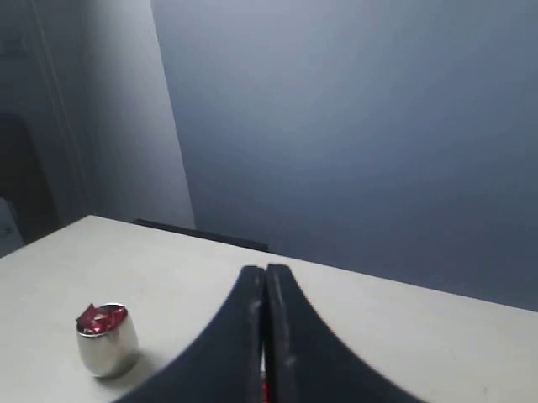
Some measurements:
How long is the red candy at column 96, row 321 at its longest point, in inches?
2.5in, roughly.
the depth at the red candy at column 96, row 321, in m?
0.548m, roughly.
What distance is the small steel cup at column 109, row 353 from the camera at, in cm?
Close to 53.9cm.
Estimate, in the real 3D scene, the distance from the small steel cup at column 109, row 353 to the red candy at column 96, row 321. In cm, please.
Best guess: 4.5cm.
